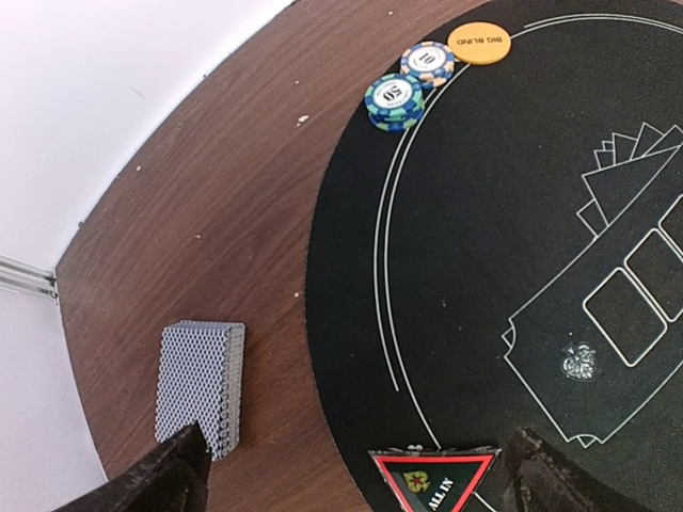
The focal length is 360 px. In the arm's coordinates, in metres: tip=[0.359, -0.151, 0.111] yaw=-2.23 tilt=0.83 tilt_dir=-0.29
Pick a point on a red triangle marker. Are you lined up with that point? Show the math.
Red triangle marker: pixel (428, 482)
Spot straight below the gripper: (419, 421)
Gap right in the image: about 0.006 m
Gap up in the image: about -0.032 m
Image right, in the arm's axes = (cos(yaw), sin(yaw)) = (cos(-2.23), sin(-2.23)) = (-0.612, -0.790)
Image up, in the arm's axes = (-sin(yaw), cos(yaw)) = (0.790, -0.612)
Move = gap right * image right + gap up * image up = 0.006 * (-0.612, -0.790) + (-0.032) * (0.790, -0.612) = (-0.029, 0.015) m
Target = tip + move = (0.359, -0.151) + (-0.029, 0.015) = (0.330, -0.136) m
Distance to move = sqrt((-0.029)^2 + 0.015^2) = 0.033 m
Lined up (within 0.02 m)? 0.033 >= 0.02, so no
